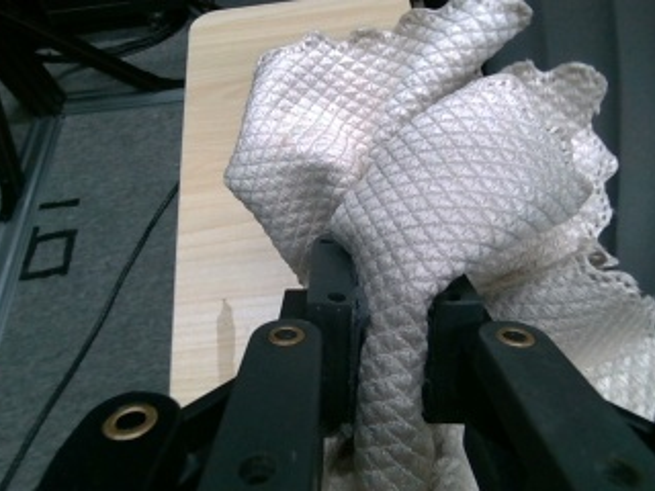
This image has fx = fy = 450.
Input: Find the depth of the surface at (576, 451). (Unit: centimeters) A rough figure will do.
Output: 5 cm
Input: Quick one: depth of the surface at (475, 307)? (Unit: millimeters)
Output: 79 mm
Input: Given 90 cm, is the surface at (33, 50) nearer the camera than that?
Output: no
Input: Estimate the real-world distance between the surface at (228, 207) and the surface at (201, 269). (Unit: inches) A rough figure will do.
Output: 2 in
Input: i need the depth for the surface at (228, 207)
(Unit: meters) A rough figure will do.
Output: 0.29 m
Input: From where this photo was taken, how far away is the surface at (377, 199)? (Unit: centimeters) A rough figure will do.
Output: 9 cm
